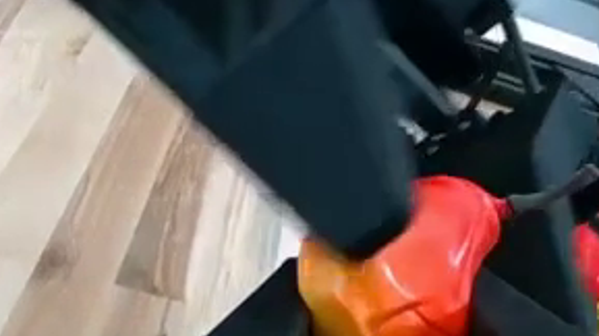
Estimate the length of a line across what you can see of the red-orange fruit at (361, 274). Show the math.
Physical size: about 2.3 cm
Edges: (300, 254), (469, 310)
Size in pixels = sqrt((469 - 300)^2 + (310 - 254)^2) = 178 px
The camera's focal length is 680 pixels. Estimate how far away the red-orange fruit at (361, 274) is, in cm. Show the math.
Depth = focal length * physical size / size in pixels = 680 * 2.3 / 178 = 8.8 cm
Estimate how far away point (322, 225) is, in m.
0.08
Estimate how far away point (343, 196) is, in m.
0.08
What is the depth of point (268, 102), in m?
0.09
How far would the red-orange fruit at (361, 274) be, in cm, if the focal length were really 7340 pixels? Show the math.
Depth = focal length * physical size / size in pixels = 7340 * 2.3 / 178 = 94.8 cm
